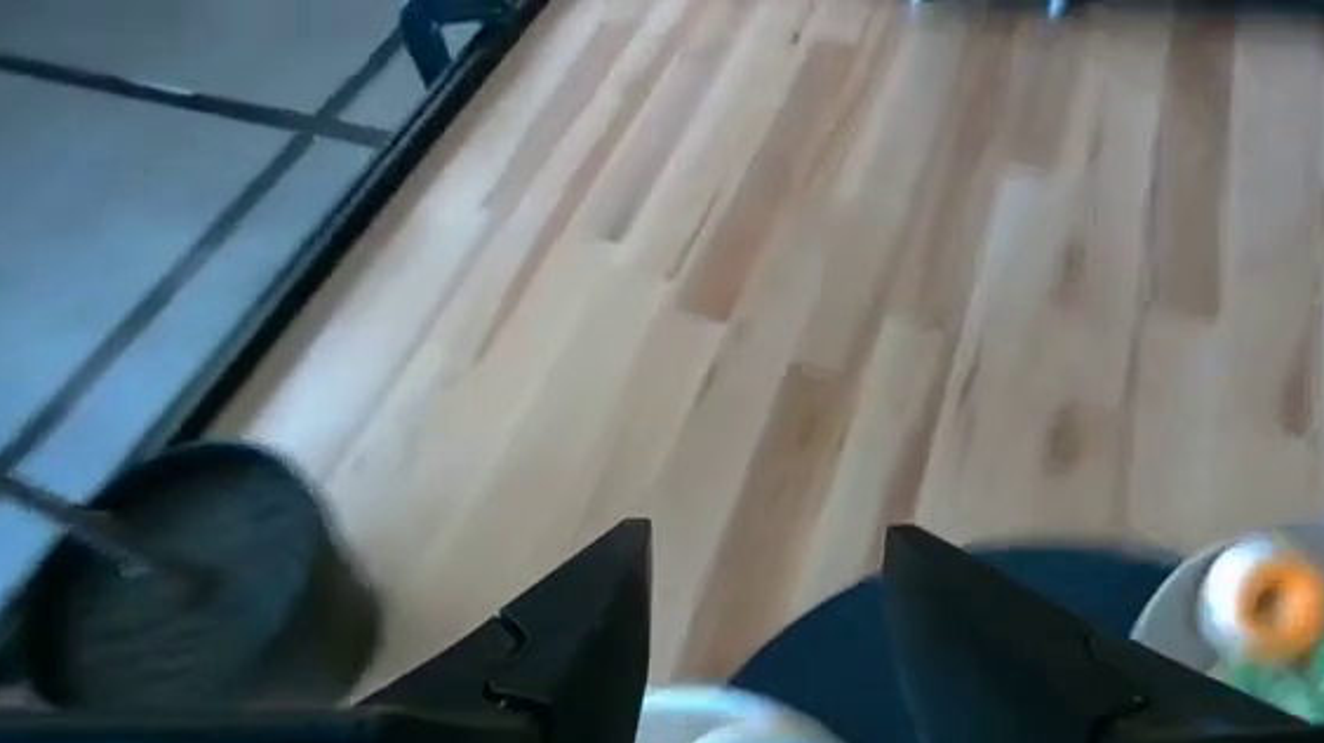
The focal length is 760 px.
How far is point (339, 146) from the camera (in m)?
1.989
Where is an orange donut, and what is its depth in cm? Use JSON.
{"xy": [1285, 591], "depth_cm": 31.7}
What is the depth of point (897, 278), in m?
0.473
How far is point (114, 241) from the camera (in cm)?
188.3
